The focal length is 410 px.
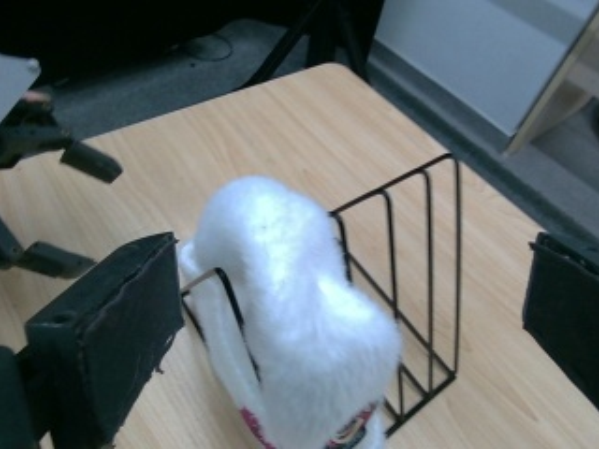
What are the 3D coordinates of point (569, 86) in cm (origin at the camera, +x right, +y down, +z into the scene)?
(88.2, -44.8, 127.6)

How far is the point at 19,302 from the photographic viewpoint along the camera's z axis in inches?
13.48

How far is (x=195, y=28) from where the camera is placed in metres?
1.48

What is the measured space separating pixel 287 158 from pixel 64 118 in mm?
1151

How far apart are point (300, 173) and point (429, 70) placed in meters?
1.27

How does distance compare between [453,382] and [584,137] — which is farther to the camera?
[584,137]

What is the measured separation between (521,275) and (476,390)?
0.14 metres

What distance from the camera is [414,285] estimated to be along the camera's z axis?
0.39 m

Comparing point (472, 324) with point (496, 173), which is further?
point (496, 173)

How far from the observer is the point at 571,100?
1.43 metres

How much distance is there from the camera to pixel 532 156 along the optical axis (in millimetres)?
1430

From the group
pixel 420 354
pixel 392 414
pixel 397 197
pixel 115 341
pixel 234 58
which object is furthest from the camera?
pixel 234 58

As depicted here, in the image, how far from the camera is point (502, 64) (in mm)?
1287

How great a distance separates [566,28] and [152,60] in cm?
138.4

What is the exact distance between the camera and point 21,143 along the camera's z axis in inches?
10.88

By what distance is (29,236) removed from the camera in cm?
38.0

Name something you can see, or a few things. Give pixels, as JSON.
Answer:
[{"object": "hat", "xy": [296, 309]}]

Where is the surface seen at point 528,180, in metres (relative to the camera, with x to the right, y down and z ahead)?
(0.787, -0.151, 1.354)
